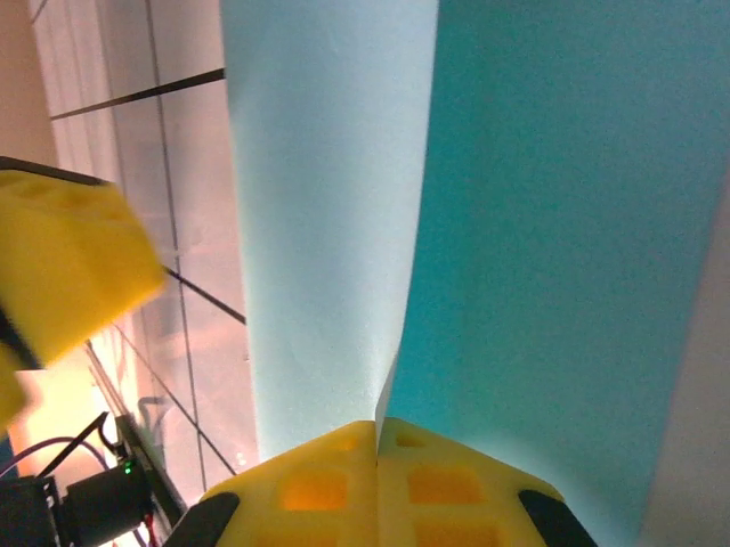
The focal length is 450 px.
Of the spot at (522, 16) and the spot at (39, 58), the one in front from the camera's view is the spot at (522, 16).
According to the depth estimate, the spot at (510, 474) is 6.7 cm from the camera.
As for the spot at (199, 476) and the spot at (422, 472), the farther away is the spot at (199, 476).
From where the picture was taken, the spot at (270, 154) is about 15.5 cm away.
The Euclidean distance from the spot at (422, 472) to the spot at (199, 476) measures 28.7 cm.
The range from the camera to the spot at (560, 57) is 7.5 cm.
